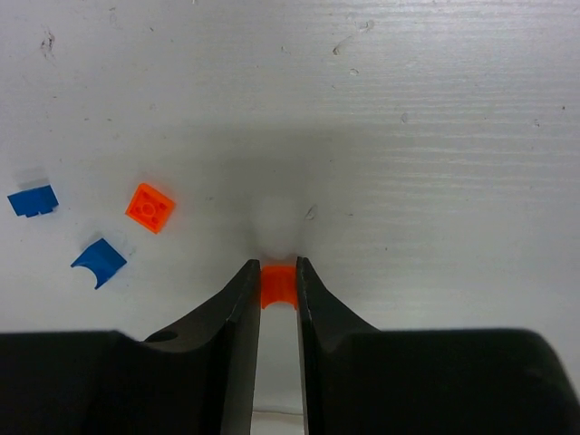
(1) Is the breadth of the small orange brick located at 149,207 smaller than 4 cm? Answer yes or no.
Solution: yes
(2) how wide the small blue brick located at 34,201 is in cm? Tell me briefly.
Solution: About 1.1 cm across.
(3) real length of the small blue brick located at 34,201 in cm? Tell me briefly.
Solution: Roughly 1.8 cm at its longest.
